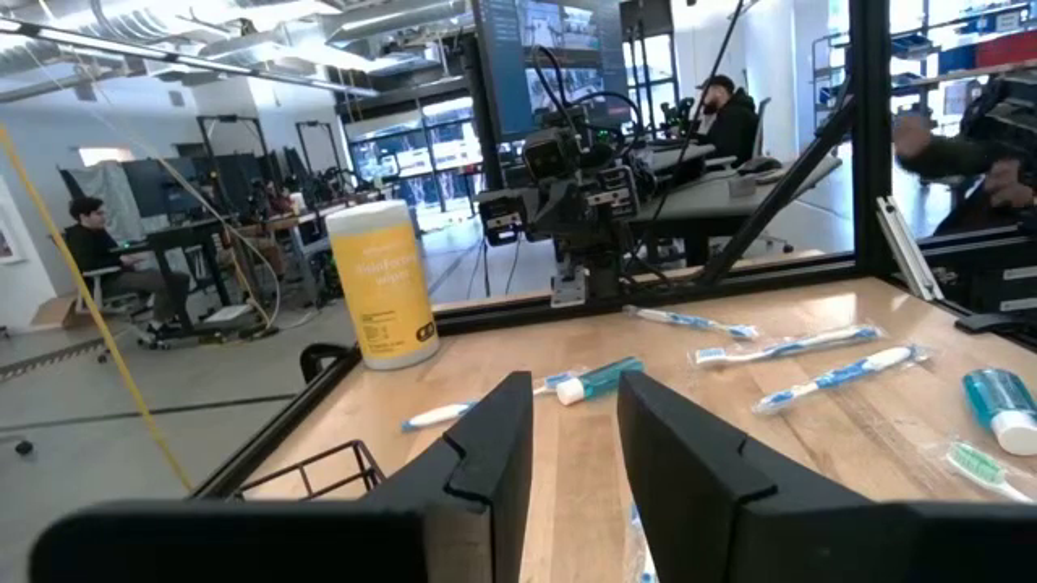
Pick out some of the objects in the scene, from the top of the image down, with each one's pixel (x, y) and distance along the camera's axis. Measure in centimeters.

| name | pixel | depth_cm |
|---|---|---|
| large monitor | [585, 36] | 140.5 |
| large monitor | [156, 193] | 436.4 |
| yellow wipes canister | [375, 250] | 65.4 |
| office chair | [130, 305] | 465.4 |
| cardboard box | [55, 313] | 505.3 |
| blue and white toothbrush | [739, 332] | 59.2 |
| blue and white toothbrush | [851, 334] | 53.1 |
| blue and white toothbrush | [882, 361] | 47.3 |

